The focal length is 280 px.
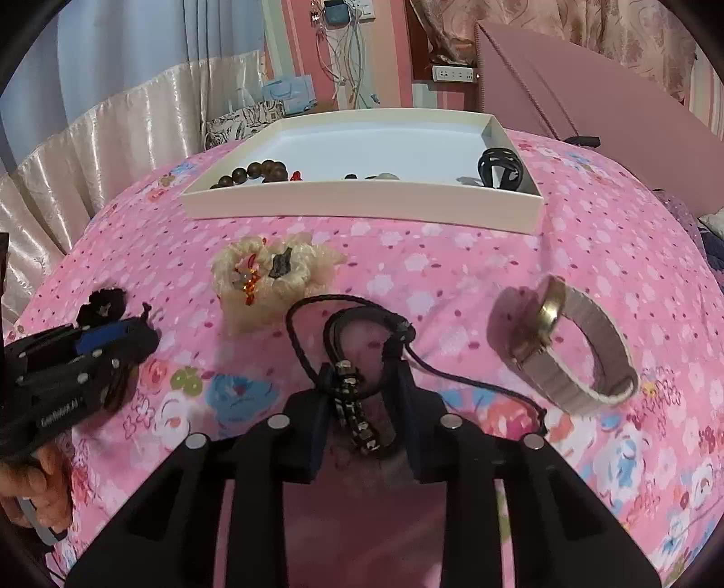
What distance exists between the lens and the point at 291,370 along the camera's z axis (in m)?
0.130

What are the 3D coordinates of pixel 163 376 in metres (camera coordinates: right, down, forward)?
(-0.120, 0.048, 0.132)

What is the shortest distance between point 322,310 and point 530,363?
11.0 cm

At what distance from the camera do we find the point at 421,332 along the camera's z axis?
0.137 metres

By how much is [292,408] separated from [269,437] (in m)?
0.019

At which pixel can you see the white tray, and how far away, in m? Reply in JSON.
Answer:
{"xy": [362, 199], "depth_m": 0.195}

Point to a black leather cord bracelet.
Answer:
(362, 358)

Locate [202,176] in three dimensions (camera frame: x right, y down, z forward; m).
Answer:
(-0.180, -0.135, 0.253)

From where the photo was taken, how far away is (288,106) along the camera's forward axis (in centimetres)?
72.1

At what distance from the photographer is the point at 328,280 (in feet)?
0.556

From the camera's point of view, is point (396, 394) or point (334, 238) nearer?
point (396, 394)

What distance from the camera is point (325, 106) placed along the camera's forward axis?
2.748 feet

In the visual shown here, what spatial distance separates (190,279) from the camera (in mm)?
189

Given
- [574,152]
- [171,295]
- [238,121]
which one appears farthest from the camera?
[238,121]

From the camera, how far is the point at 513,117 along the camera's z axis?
0.678 metres

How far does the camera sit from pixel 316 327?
0.481 ft

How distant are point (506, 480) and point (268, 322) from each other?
5.43 inches

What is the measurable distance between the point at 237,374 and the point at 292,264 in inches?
2.67

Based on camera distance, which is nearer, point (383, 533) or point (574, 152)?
point (383, 533)

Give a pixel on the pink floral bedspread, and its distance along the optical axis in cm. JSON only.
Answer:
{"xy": [453, 263], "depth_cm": 16.8}
